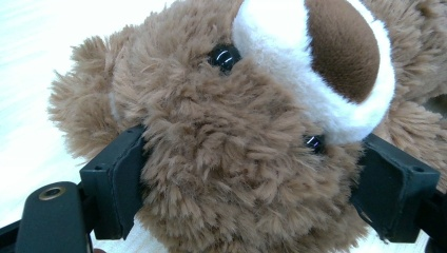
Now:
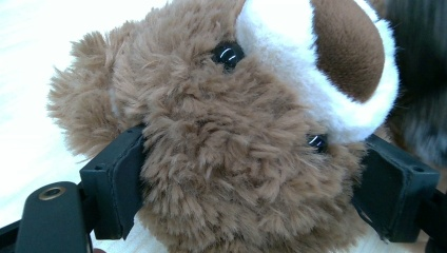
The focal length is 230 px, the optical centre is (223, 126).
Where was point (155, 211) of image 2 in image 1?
[154, 212]
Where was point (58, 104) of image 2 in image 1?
[59, 108]
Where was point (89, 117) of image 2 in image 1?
[88, 120]
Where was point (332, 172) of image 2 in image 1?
[329, 172]
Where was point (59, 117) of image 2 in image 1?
[60, 120]
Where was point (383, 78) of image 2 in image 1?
[378, 79]
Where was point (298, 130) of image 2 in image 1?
[295, 131]
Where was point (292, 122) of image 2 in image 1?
[288, 124]
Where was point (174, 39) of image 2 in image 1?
[171, 43]
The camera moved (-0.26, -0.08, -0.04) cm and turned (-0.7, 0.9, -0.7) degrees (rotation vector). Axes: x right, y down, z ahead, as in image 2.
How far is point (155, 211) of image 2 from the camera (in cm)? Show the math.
Same point in image 1: (154, 212)
Lens distortion: small
With the camera's turn undone = (154, 212) rotated by (0.7, -0.9, 0.7) degrees = (149, 208)
Parallax in x = 149 - 155 = -6 px, too small to triangulate
Depth by eye ≈ 7.9 cm
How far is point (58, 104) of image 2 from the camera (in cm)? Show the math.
Same point in image 1: (59, 108)
Lens distortion: small
With the camera's turn undone = (59, 108) rotated by (0.7, -0.9, 0.7) degrees = (54, 103)
Parallax in x = 54 - 58 = -4 px, too small to triangulate
Depth by eye ≈ 9.7 cm
